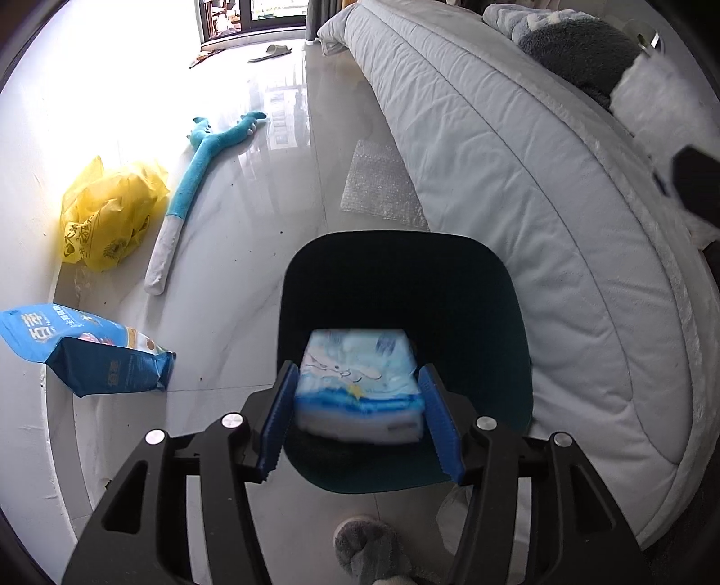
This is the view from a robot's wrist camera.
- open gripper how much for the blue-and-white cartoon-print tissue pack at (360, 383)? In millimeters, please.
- around 50 mm
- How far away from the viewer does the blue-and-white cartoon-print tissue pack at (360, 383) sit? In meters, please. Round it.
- around 0.11 m
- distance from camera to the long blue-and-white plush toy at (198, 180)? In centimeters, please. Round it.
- around 59 cm
